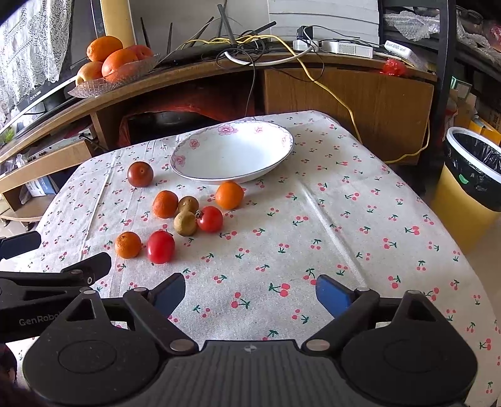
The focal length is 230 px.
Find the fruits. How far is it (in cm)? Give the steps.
Pixel: (160, 246)
Edges: (160, 230), (160, 264)
Apparent size = 264 - 230 = 34 px
True size ≈ 3.4 cm
Distance from the camera = focal length · true size / apparent size = 230 · 3.4 / 34 = 23.0 cm
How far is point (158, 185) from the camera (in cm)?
32.8
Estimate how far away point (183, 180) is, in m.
0.328
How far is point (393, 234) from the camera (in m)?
0.210
